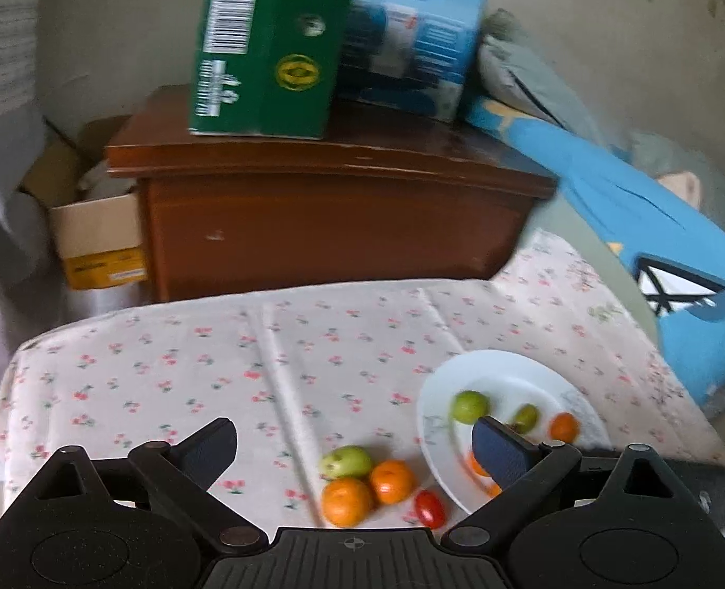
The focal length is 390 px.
> Estimate how far from the lens the blue cushion at pixel (671, 259) is. (in cm) No need to be exact. Tell me briefly.
Its depth is about 31 cm.
> Guess how far the red tomato at pixel (430, 508) is from the lens. (in cm) No need to be exact. Tell me briefly.
Depth: 24 cm.
> How far back from the lens is the blue box at pixel (413, 37) in cm? No need to be exact. Tell me briefly.
Roughly 48 cm from the viewpoint.
> Work out how far the plate at pixel (512, 372) is from the green fruit at pixel (346, 461). (in cm) No need to be exact. Tell me briefly.
About 21 cm, straight-line.
> Which is nearer in depth, the green fruit at pixel (346, 461) or the plate at pixel (512, 372)? Tell me briefly.
It's the green fruit.
> Tell me the distance from the camera to the green box at pixel (271, 48). (in cm) No need to be exact. Tell me briefly.
The green box at pixel (271, 48) sits about 25 cm away.
> From the camera, how far is the cardboard box at pixel (98, 236) in cm? No need to be exact. Tell me briefly.
I'd estimate 41 cm.
